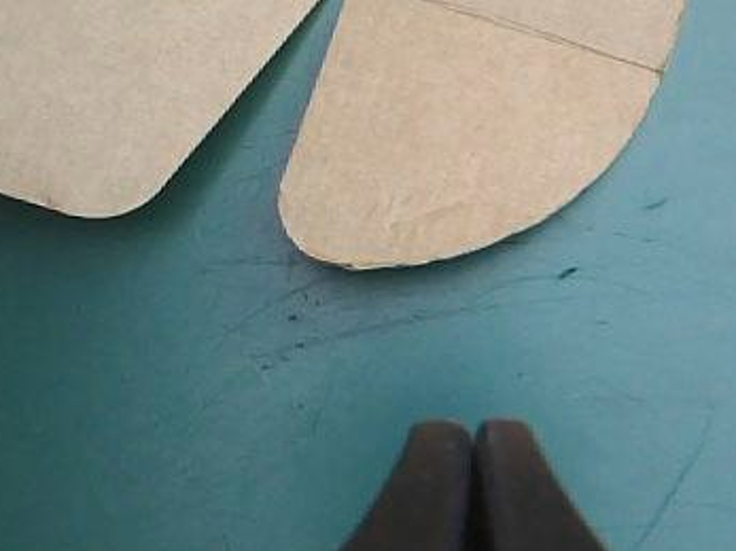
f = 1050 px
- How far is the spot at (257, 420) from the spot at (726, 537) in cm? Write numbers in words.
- nine centimetres
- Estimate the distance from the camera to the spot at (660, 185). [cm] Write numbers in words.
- twenty-one centimetres
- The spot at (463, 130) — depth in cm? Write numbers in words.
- twenty-one centimetres
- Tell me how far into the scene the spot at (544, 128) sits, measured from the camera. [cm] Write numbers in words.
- twenty-one centimetres
